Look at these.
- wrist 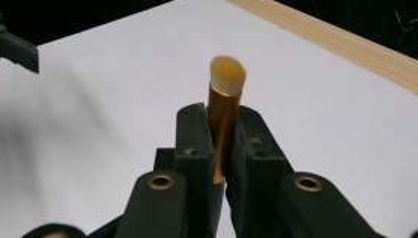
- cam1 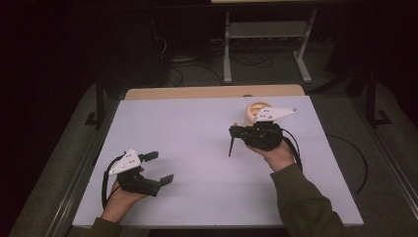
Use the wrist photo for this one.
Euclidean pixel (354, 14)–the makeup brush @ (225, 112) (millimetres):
1482
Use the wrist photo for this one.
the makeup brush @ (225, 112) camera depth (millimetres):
87
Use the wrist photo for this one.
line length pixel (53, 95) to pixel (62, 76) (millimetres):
42
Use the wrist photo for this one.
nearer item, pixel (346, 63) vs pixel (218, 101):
pixel (218, 101)
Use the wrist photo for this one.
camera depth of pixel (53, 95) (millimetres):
396
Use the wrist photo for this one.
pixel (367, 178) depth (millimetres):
289
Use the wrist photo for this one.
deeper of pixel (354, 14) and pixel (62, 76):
pixel (354, 14)
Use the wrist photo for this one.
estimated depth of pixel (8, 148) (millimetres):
333
